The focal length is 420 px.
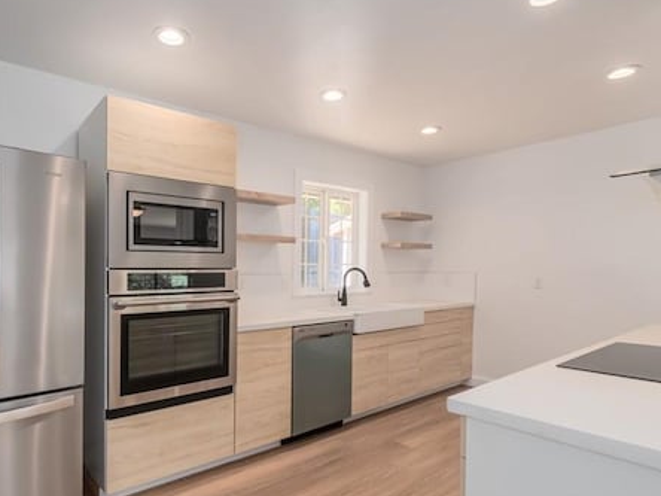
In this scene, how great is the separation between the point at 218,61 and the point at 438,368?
3348 mm

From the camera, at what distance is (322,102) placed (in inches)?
118

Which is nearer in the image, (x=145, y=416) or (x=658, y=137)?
(x=145, y=416)

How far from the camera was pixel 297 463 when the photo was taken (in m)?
2.65

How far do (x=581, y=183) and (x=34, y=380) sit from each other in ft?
14.3

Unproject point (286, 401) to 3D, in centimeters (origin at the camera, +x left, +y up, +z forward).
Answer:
(32, -108, 284)

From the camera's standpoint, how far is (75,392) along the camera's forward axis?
1.76 meters

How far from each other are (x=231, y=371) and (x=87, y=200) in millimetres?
1319

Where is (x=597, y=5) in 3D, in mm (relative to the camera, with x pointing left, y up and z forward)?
(-1143, 1050, 2038)

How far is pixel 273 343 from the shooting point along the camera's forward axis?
2784mm

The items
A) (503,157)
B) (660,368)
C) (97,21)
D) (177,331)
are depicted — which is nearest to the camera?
(660,368)

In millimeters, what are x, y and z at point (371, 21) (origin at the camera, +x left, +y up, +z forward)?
(-173, 1050, 2043)

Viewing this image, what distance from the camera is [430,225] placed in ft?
16.6

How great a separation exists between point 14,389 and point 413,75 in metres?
2.65

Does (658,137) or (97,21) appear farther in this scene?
(658,137)

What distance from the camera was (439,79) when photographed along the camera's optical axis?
2.72m

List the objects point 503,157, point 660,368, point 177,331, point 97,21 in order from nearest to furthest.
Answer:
point 660,368 → point 97,21 → point 177,331 → point 503,157

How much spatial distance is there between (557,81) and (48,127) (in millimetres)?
3133

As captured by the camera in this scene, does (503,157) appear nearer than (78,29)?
No

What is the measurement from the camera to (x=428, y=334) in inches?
160

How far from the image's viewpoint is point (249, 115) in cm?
318

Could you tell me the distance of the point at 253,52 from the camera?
226 cm

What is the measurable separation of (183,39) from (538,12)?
1664mm
